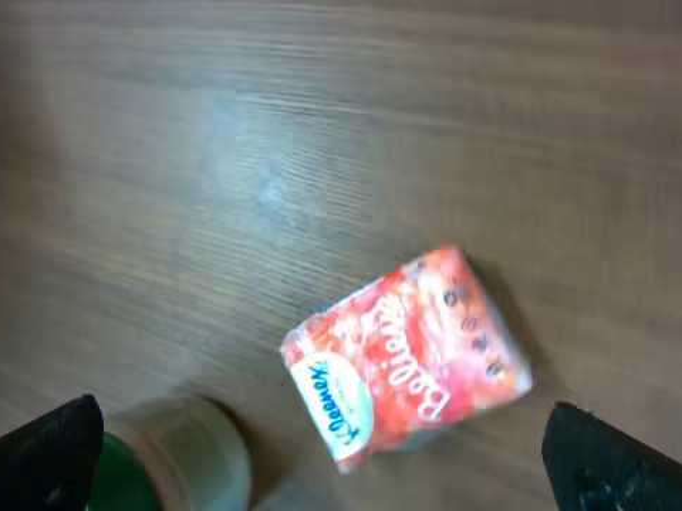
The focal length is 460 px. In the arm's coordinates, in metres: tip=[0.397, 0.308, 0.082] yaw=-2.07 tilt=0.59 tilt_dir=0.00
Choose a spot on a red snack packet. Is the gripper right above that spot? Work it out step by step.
Red snack packet: pixel (407, 354)
Where the gripper would land: (379, 374)
Offset right in the picture ≈ 0.010 m
Offset up in the picture ≈ 0.008 m
Picture right, in the arm's axes = (cos(yaw), sin(yaw)) = (cos(-2.07), sin(-2.07)) = (-0.479, -0.878)
Picture up, in the arm's axes = (-sin(yaw), cos(yaw)) = (0.878, -0.479)
Move = offset right × picture right + offset up × picture up = 0.010 × (-0.479, -0.878) + 0.008 × (0.878, -0.479) = (0.002, -0.013) m
New position = tip + move = (0.397, 0.308) + (0.002, -0.013) = (0.399, 0.295) m
Distance to move = √(0.002² + (-0.013)²) = 0.013 m
Lined up (within 0.02 m)? 0.013 < 0.02, so yes
